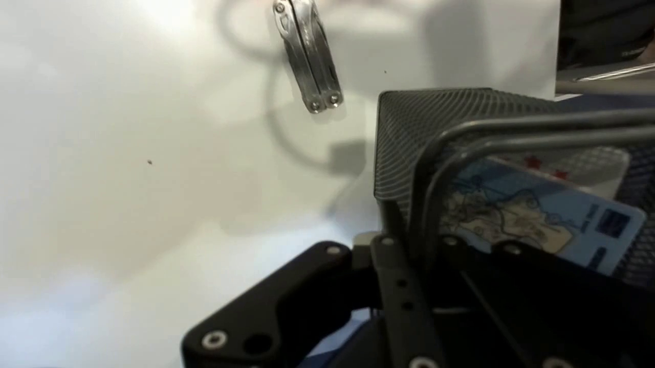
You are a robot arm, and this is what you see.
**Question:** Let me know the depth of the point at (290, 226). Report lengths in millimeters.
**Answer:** approx. 373 mm

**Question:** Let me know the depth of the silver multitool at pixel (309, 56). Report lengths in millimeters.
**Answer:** approx. 304 mm

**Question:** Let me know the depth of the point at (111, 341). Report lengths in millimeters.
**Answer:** approx. 393 mm

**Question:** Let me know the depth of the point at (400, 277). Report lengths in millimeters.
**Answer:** approx. 101 mm

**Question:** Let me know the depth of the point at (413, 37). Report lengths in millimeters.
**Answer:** approx. 321 mm

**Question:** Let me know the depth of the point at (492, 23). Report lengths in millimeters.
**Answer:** approx. 327 mm

